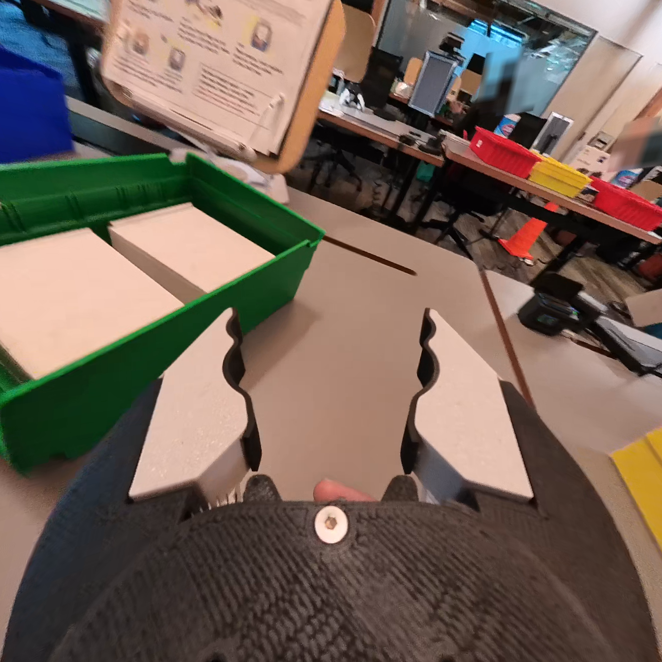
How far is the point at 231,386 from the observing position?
3.28 inches

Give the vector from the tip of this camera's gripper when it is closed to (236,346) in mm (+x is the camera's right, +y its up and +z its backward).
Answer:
(-34, -20, 52)

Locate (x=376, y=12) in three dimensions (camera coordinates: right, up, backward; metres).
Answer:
(0.393, 2.742, -2.389)

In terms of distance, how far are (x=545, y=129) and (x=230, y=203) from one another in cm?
348.9

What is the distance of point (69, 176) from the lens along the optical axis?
0.26m

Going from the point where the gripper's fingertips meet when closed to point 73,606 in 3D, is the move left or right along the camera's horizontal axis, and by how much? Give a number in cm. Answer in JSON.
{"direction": "left", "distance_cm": 4.0}

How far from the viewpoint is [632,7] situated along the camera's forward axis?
4.30m

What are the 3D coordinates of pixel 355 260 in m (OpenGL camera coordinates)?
(0.043, 0.126, -0.495)

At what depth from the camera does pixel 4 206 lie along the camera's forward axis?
0.23 meters

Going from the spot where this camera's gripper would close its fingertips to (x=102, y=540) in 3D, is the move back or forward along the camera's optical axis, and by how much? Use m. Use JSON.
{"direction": "back", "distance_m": 0.102}

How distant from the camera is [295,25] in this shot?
37.7cm

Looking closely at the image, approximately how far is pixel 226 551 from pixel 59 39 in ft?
18.64

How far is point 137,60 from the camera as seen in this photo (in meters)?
0.41

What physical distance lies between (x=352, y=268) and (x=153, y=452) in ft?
1.43

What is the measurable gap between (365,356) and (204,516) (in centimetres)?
30.2

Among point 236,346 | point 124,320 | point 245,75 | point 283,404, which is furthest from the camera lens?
point 245,75

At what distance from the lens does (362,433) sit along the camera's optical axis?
0.27 m

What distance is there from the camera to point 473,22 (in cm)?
469.5

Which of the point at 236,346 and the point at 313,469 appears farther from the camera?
the point at 313,469

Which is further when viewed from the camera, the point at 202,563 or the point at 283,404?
the point at 283,404

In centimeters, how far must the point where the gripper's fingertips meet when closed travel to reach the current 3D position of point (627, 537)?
40.2

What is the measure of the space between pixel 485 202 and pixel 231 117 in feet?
6.96

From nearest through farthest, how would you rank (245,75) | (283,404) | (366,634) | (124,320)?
1. (366,634)
2. (124,320)
3. (283,404)
4. (245,75)

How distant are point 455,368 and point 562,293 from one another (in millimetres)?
589

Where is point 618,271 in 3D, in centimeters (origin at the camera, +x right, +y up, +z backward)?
(389.1, 80.9, -375.6)

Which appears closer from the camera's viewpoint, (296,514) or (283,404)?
(296,514)

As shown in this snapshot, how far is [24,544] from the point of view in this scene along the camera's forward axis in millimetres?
163
